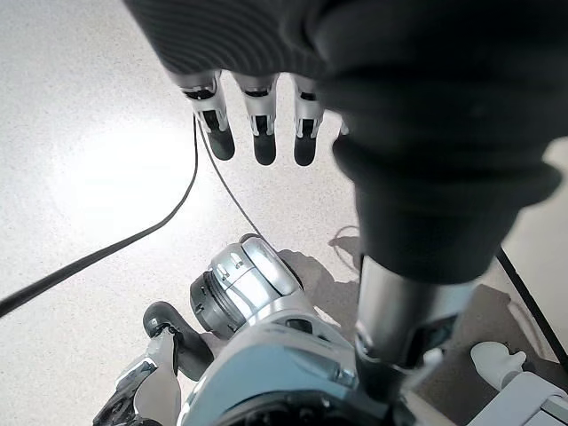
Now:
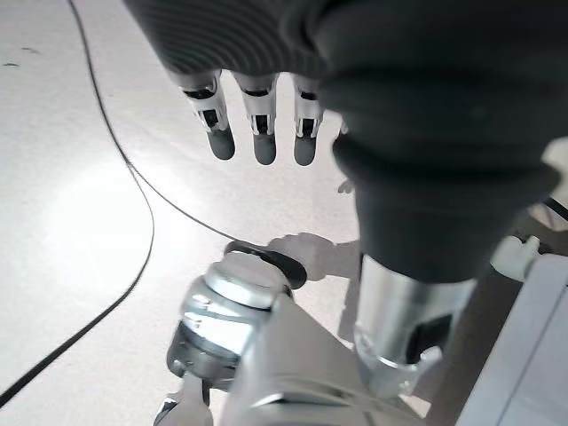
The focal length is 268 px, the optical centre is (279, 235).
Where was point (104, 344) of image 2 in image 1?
[92, 277]
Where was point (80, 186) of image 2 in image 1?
[143, 131]
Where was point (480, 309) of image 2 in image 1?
[448, 401]
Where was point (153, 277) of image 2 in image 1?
[166, 236]
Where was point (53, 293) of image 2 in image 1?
[72, 210]
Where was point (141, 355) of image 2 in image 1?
[120, 302]
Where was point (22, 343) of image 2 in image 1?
[21, 242]
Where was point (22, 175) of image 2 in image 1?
[99, 100]
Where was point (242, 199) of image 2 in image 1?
[275, 203]
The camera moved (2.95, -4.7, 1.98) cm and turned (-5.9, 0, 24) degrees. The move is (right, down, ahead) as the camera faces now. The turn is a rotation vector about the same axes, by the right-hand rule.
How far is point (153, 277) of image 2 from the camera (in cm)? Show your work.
Match in image 1: (166, 236)
Lens distortion: small
With the camera's turn undone = (166, 236) rotated by (5.9, 0, -24) degrees = (171, 255)
Disparity in y = 255 - 277 = -22 px
Pixels from centre = 255 - 235 = 20 px
Depth = (focal length * move down - pixels from centre * move ahead) / disparity = (268 * (-4.7) - 20 * 1.98) / (-22) = (-1259.6 - 39.6) / (-22) = -1299.2 / (-22) = 59.1 cm
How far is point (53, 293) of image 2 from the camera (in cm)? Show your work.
Match in image 1: (72, 210)
Lens distortion: small
With the camera's turn undone = (72, 210) rotated by (5.9, 0, -24) degrees = (74, 270)
Disparity in y = 270 - 293 = -23 px
Pixels from centre = 270 - 235 = 35 px
Depth = (focal length * move down - pixels from centre * move ahead) / disparity = (268 * (-4.7) - 35 * 1.98) / (-23) = (-1259.6 - 69.3) / (-23) = -1328.9 / (-23) = 57.8 cm
